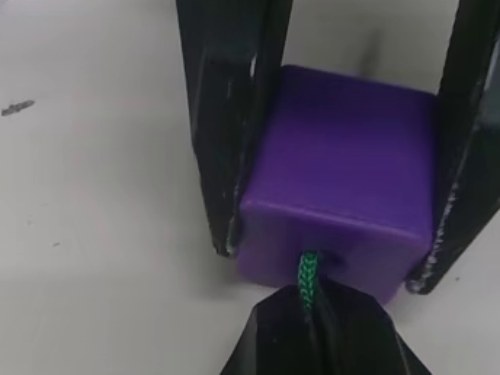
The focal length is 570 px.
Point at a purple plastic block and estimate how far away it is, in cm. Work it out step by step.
Pixel: (339, 188)
Edges: (253, 170), (431, 205)
Span in the image = √((431 - 253)² + (205 - 170)²) = 181 px
Actual span ≈ 2.7 cm
Depth = focal length · actual span / span in the image = 570 · 2.7 / 181 = 8.5 cm
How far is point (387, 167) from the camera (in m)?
0.09
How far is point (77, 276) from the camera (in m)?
0.11
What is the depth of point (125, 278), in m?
0.11
